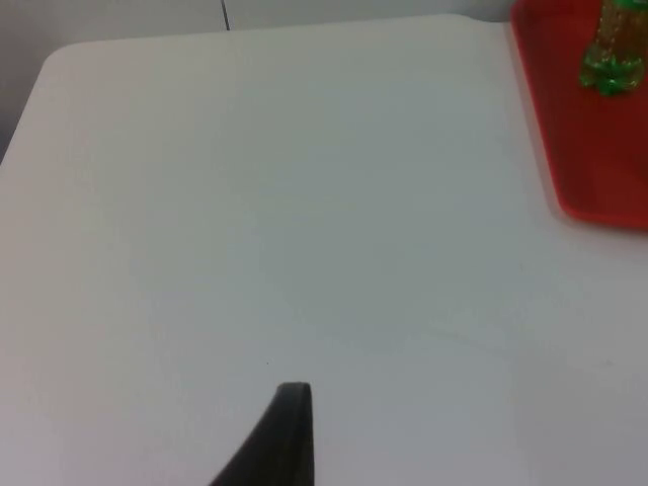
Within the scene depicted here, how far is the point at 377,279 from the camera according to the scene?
0.491 meters

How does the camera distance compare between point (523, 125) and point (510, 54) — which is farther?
point (510, 54)

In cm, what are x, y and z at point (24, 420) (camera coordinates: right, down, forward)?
(-20.8, 11.4, 43.0)

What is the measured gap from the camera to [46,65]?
2.332 ft

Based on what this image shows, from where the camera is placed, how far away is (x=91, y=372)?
0.451m

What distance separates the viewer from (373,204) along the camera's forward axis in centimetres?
54.5

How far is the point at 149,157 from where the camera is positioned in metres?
0.600

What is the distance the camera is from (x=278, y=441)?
93mm

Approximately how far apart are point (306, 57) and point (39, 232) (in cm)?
33.8

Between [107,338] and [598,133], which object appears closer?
[107,338]

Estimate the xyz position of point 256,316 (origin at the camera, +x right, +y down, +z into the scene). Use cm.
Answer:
(-5.4, 4.8, 47.5)

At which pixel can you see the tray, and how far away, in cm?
(587, 152), 57.1 cm

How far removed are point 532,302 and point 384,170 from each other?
18.3cm

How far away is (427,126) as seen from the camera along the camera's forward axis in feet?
1.996

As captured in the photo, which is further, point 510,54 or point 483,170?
point 510,54

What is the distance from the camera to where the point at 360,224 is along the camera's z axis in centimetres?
53.0

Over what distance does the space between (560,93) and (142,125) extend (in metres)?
0.422

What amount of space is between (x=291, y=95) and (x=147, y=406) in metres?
0.360
